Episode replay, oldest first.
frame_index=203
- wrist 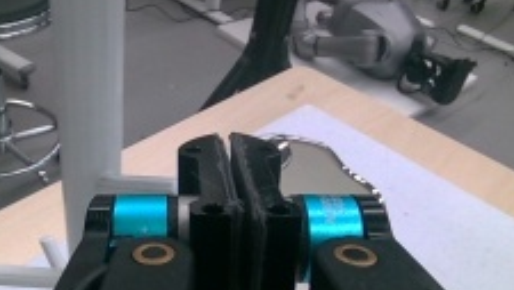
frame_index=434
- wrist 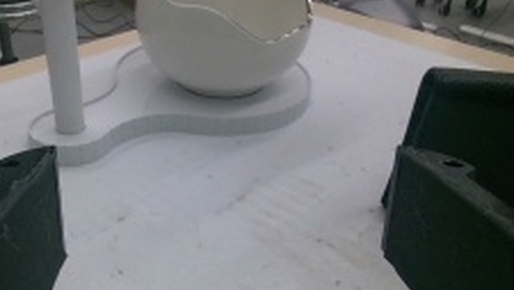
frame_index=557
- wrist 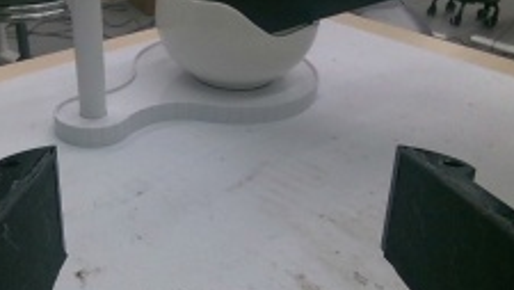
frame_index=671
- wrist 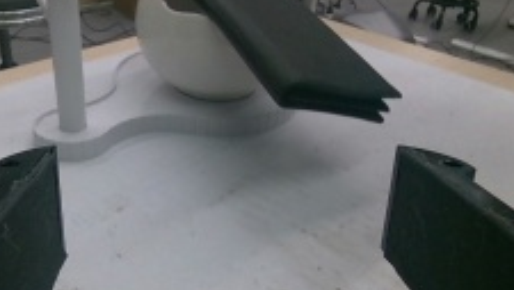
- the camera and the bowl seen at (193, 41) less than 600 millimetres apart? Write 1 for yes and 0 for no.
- 1
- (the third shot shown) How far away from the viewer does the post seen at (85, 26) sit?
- Around 323 millimetres
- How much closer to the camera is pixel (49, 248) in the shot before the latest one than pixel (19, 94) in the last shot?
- 321 millimetres
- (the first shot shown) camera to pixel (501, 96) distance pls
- Around 2237 millimetres
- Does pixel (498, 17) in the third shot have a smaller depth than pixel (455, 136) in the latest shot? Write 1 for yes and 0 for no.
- 0
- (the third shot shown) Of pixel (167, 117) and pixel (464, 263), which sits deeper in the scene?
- Pixel (167, 117)
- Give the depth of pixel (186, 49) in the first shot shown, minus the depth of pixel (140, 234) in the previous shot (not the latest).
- 1781 millimetres
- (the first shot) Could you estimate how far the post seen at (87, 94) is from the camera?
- Around 134 millimetres
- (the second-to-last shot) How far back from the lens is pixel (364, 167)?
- Around 365 millimetres
